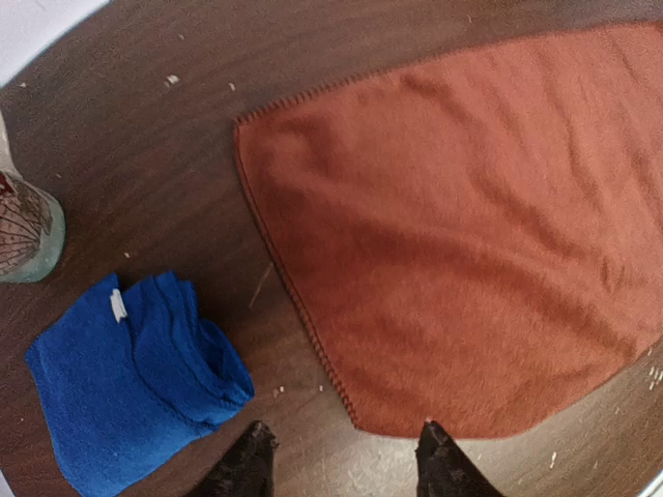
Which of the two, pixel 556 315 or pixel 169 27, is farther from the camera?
pixel 169 27

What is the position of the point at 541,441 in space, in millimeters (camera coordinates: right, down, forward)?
(146, 132, 200)

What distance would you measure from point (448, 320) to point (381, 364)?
0.050 meters

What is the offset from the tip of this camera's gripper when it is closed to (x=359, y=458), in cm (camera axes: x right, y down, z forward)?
(1.2, 7.6, 10.7)

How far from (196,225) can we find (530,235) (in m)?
0.228

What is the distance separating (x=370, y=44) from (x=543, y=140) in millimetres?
153

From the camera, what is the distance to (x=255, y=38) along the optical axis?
0.773 feet

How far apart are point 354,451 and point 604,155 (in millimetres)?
300

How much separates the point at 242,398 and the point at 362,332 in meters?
0.081

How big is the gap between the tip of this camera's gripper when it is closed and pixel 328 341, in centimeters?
11.6

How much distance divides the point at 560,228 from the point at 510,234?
45 mm

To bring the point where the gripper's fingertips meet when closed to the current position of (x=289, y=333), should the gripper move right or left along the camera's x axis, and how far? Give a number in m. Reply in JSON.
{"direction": "left", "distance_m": 0.032}

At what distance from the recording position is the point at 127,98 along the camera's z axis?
0.230 m

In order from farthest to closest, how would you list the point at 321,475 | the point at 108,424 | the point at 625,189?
the point at 625,189 → the point at 321,475 → the point at 108,424

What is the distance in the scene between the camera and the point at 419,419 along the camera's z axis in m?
0.203

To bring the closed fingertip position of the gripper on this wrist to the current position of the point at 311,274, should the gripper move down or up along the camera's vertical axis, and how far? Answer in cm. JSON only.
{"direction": "up", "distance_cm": 4.3}

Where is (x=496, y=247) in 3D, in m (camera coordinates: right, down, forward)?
(0.104, -0.007, 0.216)

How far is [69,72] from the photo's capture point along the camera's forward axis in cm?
23.6

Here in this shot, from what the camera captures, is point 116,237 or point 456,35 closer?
point 116,237

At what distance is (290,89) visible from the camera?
22.9 cm

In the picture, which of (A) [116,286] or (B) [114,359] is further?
(A) [116,286]

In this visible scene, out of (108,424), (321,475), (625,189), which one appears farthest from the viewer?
(625,189)

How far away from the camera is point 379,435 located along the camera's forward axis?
202 mm

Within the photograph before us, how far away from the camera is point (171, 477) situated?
0.643 ft

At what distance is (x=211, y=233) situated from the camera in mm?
217

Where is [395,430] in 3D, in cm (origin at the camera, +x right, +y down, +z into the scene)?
(3.5, 10.9, 20.2)

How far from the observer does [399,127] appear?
0.740 feet
